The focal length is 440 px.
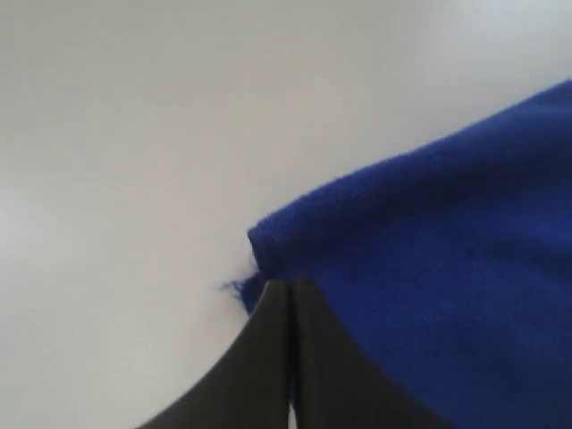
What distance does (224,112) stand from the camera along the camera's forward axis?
0.23m

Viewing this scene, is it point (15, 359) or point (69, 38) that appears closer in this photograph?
point (15, 359)

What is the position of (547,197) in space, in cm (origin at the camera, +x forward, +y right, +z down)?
(19.5, 11.5, 0.1)

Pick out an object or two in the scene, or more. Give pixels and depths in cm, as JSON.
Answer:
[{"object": "small blue tuft", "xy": [234, 287], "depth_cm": 20.5}]

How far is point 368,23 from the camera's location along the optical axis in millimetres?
241

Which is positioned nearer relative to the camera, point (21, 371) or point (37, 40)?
point (21, 371)

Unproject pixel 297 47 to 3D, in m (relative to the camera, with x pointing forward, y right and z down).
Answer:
(0.240, 0.007, -0.080)

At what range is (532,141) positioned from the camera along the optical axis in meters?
0.20

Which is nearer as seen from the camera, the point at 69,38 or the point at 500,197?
the point at 500,197

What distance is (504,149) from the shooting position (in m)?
0.20

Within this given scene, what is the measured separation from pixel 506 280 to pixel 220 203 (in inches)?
5.18

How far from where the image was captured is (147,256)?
0.696ft

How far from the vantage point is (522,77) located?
0.736 feet

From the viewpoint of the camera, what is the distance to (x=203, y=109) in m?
0.23

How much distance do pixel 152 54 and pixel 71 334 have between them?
0.15 m

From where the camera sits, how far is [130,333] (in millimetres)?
202

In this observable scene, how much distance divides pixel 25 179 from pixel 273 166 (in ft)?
0.42
